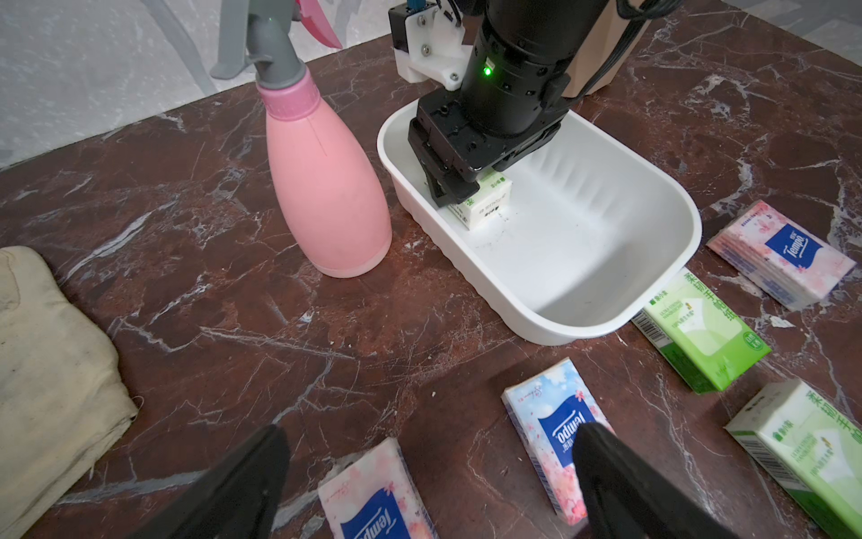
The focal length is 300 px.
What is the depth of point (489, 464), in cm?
20.6
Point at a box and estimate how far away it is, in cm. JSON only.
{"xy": [372, 504], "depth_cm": 17.4}
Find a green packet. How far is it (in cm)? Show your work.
Position in the image: (698, 333)
Edges: (669, 361), (729, 307)
Span in the image = sqrt((729 - 669)**2 + (361 - 307)**2) = 81 px
Real span ~ 5.6 cm
Distance from the camera = focal length * real span / span in the image = 300 * 5.6 / 81 = 20.7 cm
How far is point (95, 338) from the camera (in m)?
0.250
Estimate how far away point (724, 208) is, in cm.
29.7
